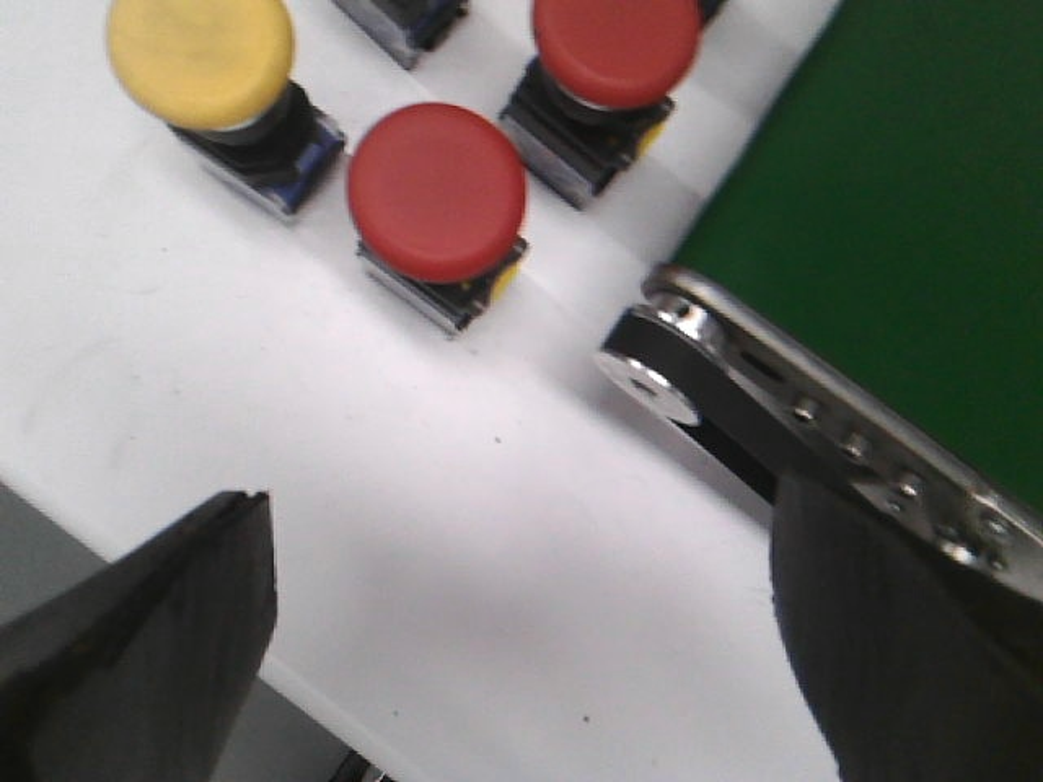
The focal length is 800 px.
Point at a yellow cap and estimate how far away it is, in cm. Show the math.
Pixel: (204, 64)
Opposite edges: (113, 65), (290, 65)
Size in pixels = 290 - 113 = 177 px
Actual size ≈ 3.6 cm
Distance = focal length × actual size / size in pixels = 800 × 3.6 / 177 = 16.3 cm
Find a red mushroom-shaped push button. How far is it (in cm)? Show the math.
Pixel: (435, 178)
Opposite edges: (435, 103), (435, 282)
Size in pixels = 282 - 103 = 179 px
Actual size ≈ 3.9 cm
Distance = focal length × actual size / size in pixels = 800 × 3.9 / 179 = 17.4 cm
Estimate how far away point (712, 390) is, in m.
0.174
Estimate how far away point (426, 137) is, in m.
0.173
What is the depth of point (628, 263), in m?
0.250
